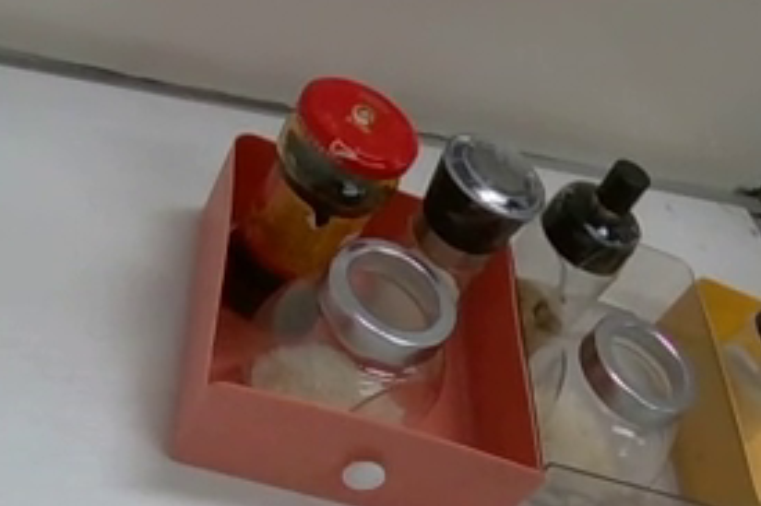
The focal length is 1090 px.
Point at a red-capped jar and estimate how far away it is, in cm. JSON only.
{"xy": [347, 145], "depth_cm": 52.6}
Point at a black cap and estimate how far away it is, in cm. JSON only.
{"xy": [618, 192], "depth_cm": 63.0}
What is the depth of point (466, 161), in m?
0.574
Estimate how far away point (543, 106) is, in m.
0.859
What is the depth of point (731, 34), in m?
0.858
